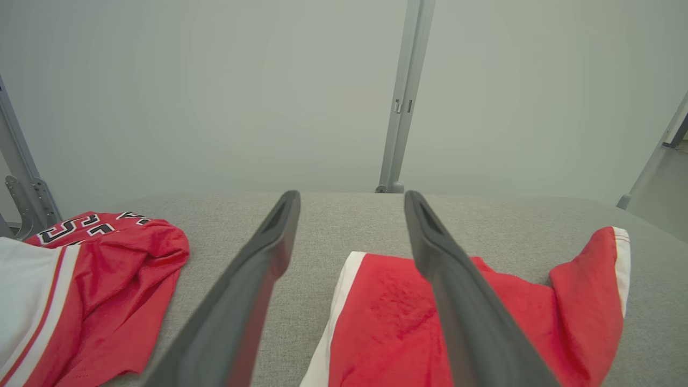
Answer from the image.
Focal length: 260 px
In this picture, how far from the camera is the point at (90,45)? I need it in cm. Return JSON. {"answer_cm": 56.7}
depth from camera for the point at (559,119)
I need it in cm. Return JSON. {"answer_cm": 81.3}
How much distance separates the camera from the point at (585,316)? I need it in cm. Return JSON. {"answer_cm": 22.8}
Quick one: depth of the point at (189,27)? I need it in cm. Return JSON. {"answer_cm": 58.2}
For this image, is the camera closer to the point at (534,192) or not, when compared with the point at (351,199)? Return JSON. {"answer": false}
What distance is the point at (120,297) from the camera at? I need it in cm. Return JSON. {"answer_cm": 24.3}
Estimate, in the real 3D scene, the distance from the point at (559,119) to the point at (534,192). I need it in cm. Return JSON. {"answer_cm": 26.4}
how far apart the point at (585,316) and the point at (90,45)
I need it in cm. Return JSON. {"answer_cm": 96.9}
